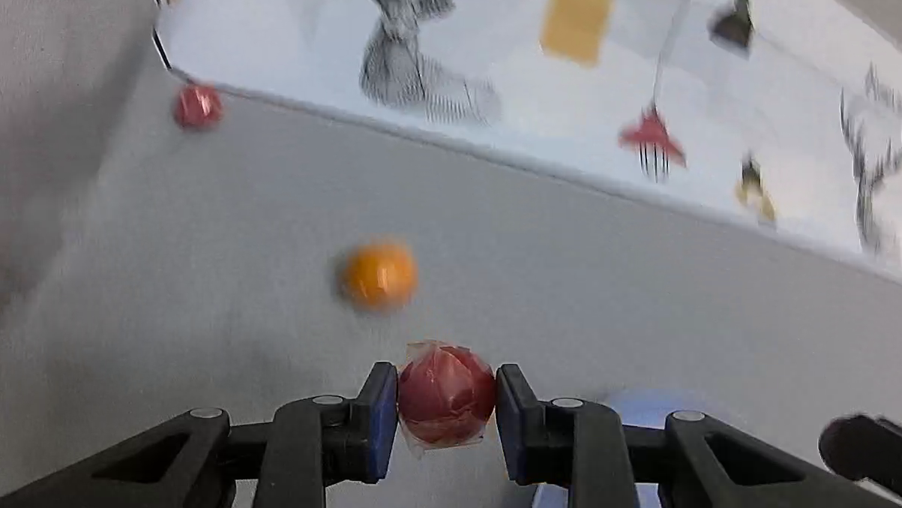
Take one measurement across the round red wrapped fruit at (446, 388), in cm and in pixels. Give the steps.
True size ≈ 2.8 cm
Edge pixels: (446, 344), (446, 447)
Apparent size = 447 - 344 = 103 px
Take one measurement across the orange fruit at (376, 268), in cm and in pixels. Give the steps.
True size ≈ 4.0 cm
Edge pixels: (376, 241), (376, 312)
Apparent size = 312 - 241 = 71 px
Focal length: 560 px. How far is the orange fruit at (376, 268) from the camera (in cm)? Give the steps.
Distance = focal length * true size / apparent size = 560 * 4.0 / 71 = 31.5 cm
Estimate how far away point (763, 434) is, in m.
0.351
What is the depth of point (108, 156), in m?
0.304
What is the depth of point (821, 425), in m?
0.373
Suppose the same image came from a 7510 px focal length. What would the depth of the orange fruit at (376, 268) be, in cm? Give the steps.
Distance = focal length * true size / apparent size = 7510 * 4.0 / 71 = 423.1 cm
